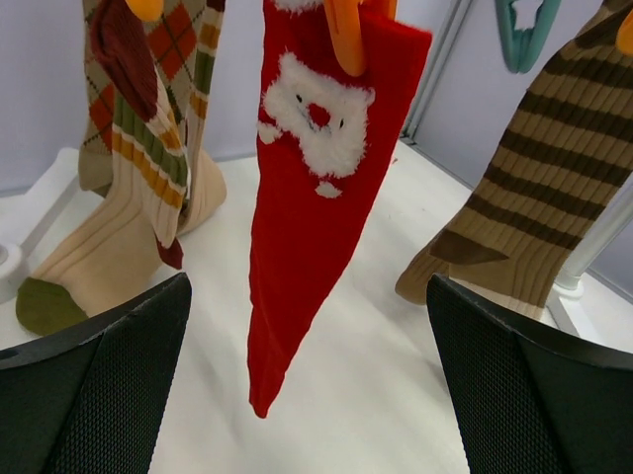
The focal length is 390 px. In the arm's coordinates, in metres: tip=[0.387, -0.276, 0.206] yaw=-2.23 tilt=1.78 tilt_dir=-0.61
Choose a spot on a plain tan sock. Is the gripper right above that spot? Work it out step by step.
Plain tan sock: at (100, 257)
Where the gripper would land: below the picture
Error right in the picture ≈ -0.155 m
Error up in the picture ≈ 0.147 m
Picture right, in the arm's axes = (cos(yaw), sin(yaw)) = (cos(-2.23), sin(-2.23)) = (-0.612, -0.790)
Picture up, in the arm's axes = (-sin(yaw), cos(yaw)) = (0.790, -0.612)
Move = error right × picture right + error up × picture up = -0.155 × (-0.612, -0.790) + 0.147 × (0.790, -0.612) = (0.211, 0.032) m
Target = tip + move = (0.387, -0.276) + (0.211, 0.032) = (0.598, -0.244) m
Length of the move = √(0.211² + 0.032²) = 0.213 m
Lined up (within 0.02 m)? 0.213 ≥ 0.02, so no
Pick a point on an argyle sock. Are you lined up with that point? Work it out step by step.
Argyle sock: at (100, 111)
Where the gripper would land: below the picture
Error right in the picture ≈ -0.146 m
Error up in the picture ≈ 0.163 m
Picture right, in the arm's axes = (cos(yaw), sin(yaw)) = (cos(-2.23), sin(-2.23)) = (-0.612, -0.790)
Picture up, in the arm's axes = (-sin(yaw), cos(yaw)) = (0.790, -0.612)
Move = error right × picture right + error up × picture up = -0.146 × (-0.612, -0.790) + 0.163 × (0.790, -0.612) = (0.218, 0.016) m
Target = tip + move = (0.387, -0.276) + (0.218, 0.016) = (0.605, -0.260) m
Length of the move = √(0.218² + 0.016²) = 0.219 m
Lined up (within 0.02 m)? 0.219 ≥ 0.02, so no
